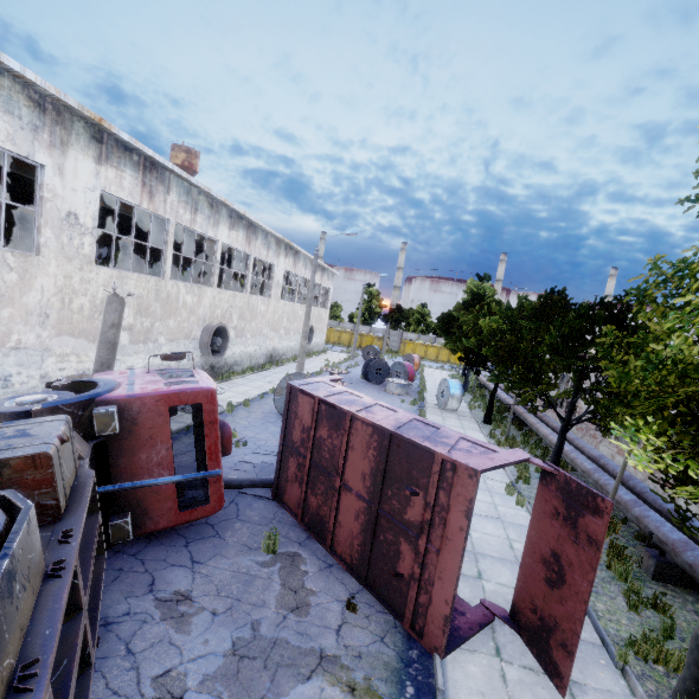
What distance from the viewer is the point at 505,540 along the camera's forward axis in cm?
959

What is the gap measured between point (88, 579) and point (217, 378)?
62.2 feet

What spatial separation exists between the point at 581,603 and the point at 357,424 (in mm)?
4377

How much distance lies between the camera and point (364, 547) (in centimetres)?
713

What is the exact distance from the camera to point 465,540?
217 inches

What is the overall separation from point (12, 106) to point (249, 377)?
17284 mm

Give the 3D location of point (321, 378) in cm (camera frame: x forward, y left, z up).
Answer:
(1086, 80, -86)

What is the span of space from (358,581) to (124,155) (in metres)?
15.8

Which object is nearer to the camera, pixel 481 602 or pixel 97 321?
pixel 481 602

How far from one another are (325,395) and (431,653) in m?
5.08

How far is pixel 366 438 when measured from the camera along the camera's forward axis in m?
7.28

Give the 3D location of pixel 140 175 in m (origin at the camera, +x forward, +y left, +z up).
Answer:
(14.88, 8.11, 6.70)

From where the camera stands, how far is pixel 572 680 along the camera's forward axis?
5.77m

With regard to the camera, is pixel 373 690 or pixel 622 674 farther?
pixel 622 674

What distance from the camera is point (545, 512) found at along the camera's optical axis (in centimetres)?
622

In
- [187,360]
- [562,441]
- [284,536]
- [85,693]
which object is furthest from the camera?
[187,360]

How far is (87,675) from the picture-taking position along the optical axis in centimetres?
386

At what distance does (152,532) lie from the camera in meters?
7.31

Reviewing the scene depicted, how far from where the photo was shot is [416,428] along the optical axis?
725 cm

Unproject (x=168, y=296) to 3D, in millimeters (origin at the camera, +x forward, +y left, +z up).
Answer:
(17579, 8357, 2396)

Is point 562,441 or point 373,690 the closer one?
point 373,690

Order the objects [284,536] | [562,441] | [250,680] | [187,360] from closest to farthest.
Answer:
1. [250,680]
2. [284,536]
3. [562,441]
4. [187,360]

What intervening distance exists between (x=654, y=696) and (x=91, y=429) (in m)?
10.1
